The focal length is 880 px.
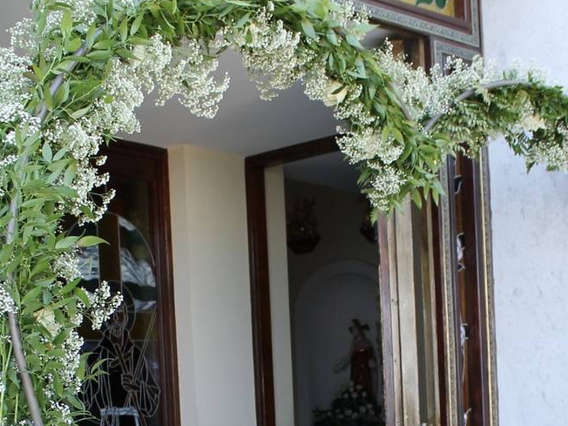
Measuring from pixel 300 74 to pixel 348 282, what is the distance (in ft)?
20.8

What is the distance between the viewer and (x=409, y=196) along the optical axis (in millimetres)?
2646

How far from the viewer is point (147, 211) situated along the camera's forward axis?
4665 mm

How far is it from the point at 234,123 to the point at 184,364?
130cm

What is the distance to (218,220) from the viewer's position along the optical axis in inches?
193

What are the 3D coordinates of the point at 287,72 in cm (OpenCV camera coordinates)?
(1, -34, 213)

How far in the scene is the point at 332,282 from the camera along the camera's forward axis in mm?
8452

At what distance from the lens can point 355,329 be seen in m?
8.18

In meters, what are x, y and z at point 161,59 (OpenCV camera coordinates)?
(-0.26, -0.32, 1.84)

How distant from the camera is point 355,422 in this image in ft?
24.9

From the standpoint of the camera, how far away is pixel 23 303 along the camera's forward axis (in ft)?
5.13

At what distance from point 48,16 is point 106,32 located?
5.2 inches

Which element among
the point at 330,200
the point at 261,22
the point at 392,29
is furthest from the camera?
the point at 330,200

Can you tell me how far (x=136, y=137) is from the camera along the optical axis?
4461 millimetres

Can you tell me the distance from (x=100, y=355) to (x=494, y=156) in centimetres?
204

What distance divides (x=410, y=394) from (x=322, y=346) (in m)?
5.40

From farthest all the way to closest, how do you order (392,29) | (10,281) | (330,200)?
(330,200) > (392,29) > (10,281)

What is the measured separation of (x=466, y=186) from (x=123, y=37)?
193cm

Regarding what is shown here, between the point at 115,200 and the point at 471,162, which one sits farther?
the point at 115,200

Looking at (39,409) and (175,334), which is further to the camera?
(175,334)

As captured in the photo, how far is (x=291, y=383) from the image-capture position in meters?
5.32

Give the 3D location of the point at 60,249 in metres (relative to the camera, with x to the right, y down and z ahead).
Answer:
(-0.41, 0.07, 1.63)

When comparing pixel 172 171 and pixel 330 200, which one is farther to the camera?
pixel 330 200
